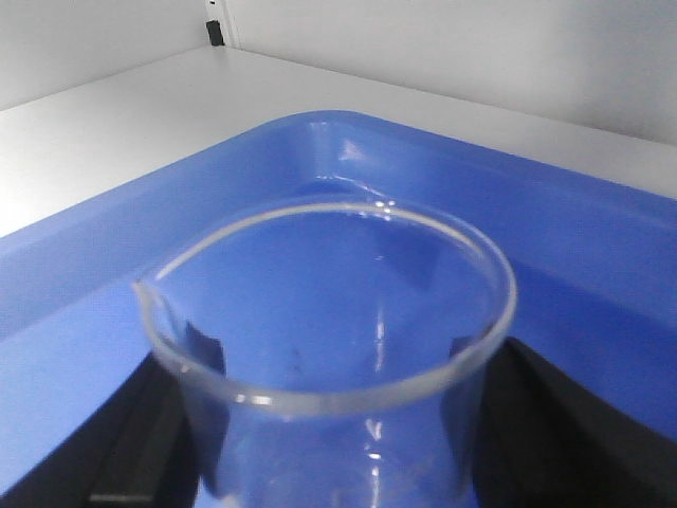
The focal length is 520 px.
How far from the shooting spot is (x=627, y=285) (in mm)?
178

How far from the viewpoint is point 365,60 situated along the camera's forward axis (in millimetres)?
399

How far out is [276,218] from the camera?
9.79 inches

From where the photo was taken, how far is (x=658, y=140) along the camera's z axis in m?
0.271

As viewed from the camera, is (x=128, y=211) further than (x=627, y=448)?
Yes

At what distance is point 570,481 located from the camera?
0.070 meters

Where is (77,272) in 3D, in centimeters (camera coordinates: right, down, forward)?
(-10.5, 1.4, 21.4)

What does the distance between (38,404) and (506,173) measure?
19.2 centimetres

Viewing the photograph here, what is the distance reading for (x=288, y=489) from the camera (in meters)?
0.087

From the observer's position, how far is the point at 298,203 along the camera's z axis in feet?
0.819

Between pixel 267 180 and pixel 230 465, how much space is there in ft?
0.588

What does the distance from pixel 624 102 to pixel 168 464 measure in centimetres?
28.5

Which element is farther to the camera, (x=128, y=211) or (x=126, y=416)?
(x=128, y=211)

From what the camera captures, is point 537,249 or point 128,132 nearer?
point 537,249

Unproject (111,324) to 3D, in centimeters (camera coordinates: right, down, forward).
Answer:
(-9.3, 3.6, 21.8)

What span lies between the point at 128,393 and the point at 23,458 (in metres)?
0.124

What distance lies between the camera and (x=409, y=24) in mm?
355
